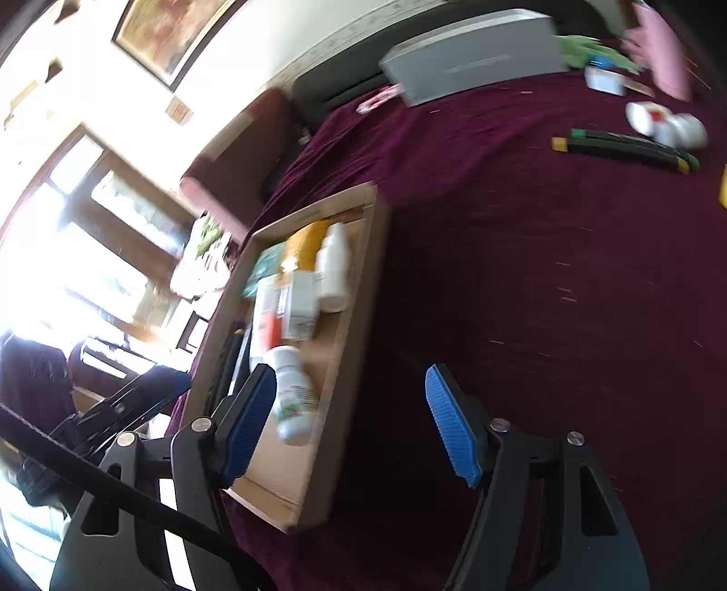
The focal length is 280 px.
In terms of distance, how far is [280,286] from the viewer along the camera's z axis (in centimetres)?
27.6

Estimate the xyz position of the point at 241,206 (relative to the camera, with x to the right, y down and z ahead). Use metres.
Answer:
(-0.537, -0.464, 1.276)

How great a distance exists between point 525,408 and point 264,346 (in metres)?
0.216

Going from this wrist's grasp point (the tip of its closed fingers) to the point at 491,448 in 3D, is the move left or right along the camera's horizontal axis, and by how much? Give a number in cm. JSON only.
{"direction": "right", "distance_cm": 4.0}

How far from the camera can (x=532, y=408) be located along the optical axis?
12.2cm

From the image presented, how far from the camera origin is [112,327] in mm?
2079

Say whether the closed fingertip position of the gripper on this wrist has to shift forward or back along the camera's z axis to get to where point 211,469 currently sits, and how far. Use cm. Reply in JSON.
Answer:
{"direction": "back", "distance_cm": 7.0}

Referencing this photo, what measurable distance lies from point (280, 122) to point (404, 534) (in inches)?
70.57

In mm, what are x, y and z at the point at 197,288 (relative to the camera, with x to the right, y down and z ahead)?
(-1305, -89, 2166)

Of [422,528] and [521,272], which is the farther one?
[521,272]

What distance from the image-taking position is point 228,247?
5.044 ft

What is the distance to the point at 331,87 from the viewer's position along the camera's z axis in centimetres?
120.4

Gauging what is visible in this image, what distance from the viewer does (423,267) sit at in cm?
21.7

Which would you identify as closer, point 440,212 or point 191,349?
point 440,212

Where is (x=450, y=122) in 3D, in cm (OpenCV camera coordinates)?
(13.2, -23.2, 29.9)

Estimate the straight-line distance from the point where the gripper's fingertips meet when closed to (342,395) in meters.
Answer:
0.052

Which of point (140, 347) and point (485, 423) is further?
point (140, 347)

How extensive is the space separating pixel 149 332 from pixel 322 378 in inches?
120.23

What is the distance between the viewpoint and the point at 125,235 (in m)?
2.142

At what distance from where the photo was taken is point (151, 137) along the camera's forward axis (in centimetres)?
186.1

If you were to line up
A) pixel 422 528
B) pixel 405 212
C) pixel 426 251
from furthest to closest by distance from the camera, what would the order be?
1. pixel 405 212
2. pixel 426 251
3. pixel 422 528

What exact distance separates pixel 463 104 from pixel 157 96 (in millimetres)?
2541

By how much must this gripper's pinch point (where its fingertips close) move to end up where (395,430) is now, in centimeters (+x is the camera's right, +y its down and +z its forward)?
(2.8, 4.7, 3.5)

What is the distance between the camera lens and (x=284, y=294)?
24.9 centimetres

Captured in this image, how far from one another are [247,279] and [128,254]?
284.4 cm

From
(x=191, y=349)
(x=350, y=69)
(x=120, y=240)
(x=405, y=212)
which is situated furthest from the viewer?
(x=120, y=240)

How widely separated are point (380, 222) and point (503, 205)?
0.111m
